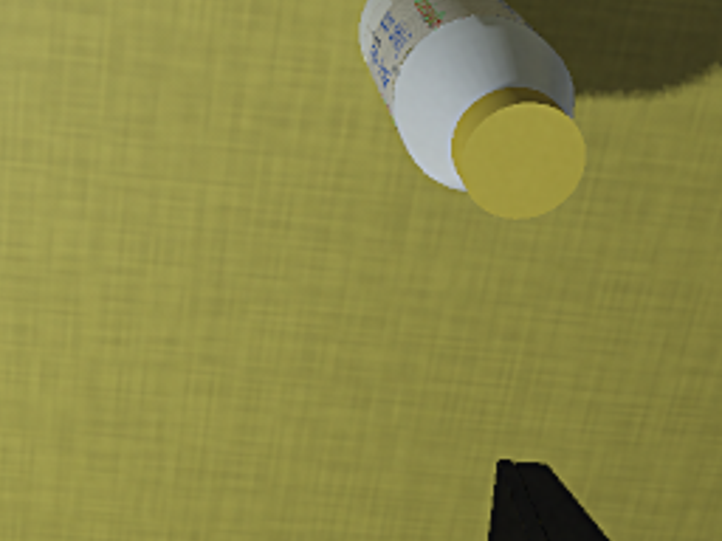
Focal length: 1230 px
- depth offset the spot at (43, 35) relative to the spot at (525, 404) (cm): -8.6
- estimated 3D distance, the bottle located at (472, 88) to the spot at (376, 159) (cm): 12.3
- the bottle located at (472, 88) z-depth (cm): 31.5
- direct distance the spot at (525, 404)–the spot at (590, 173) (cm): 9.6
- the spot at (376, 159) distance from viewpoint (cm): 43.6
